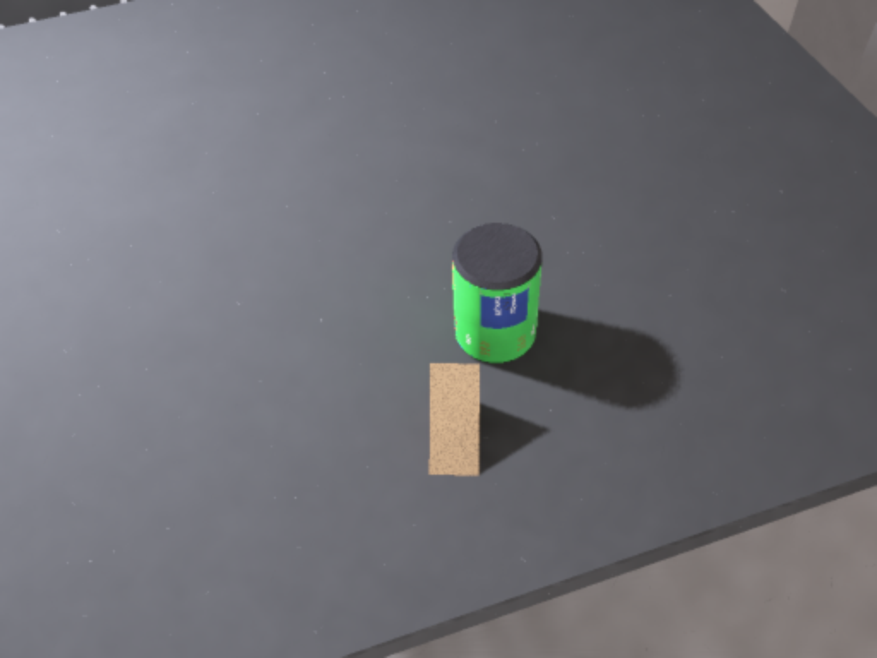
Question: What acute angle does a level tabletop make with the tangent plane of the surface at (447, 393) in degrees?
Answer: 40

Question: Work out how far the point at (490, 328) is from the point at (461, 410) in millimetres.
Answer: 76

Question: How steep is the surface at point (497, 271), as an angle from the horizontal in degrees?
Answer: 0

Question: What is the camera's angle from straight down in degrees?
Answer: 37

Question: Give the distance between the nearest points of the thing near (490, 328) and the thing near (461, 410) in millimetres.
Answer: 41

